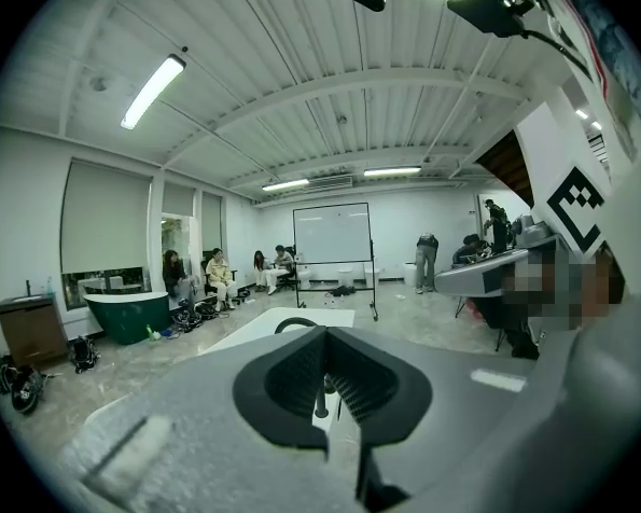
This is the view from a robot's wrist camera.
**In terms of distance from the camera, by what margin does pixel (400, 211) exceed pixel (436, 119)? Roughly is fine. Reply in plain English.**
Behind pixel (436, 119), at a greater camera distance, sits pixel (400, 211), by 2.3 metres.

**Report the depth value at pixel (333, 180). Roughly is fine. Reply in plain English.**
From where the picture was taken, pixel (333, 180) is about 3.6 metres away.

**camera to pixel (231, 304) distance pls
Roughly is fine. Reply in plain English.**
Pixel (231, 304) sits 2.8 metres from the camera.

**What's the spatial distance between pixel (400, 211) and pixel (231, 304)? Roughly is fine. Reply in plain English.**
The straight-line distance between pixel (400, 211) and pixel (231, 304) is 4.4 metres.

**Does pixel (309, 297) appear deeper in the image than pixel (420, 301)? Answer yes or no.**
Yes

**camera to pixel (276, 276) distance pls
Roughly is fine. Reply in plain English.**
Pixel (276, 276) appears at a camera distance of 3.8 metres.

